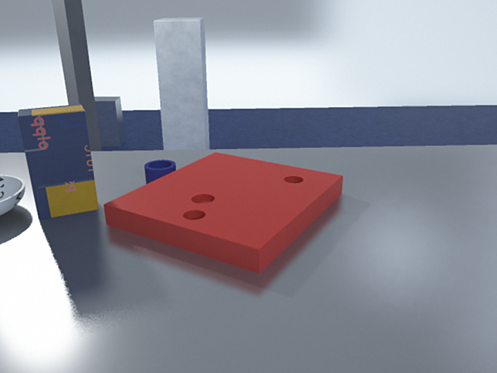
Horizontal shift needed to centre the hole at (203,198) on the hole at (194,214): 0.032 m
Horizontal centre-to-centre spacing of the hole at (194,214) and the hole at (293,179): 0.116 m
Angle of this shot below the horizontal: 22 degrees
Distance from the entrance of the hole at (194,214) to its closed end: 0.007 m
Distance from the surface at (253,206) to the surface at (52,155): 0.178 m
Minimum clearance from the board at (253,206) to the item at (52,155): 0.029 m
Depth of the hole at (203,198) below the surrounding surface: 0.004 m
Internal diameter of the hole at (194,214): 0.018 m
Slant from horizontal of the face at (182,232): 90 degrees
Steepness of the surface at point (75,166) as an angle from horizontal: 90 degrees
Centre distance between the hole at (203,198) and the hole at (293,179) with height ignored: 0.094 m
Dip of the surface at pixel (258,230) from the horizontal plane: 0 degrees
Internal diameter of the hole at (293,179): 0.019 m
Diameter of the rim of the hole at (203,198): 0.021 m
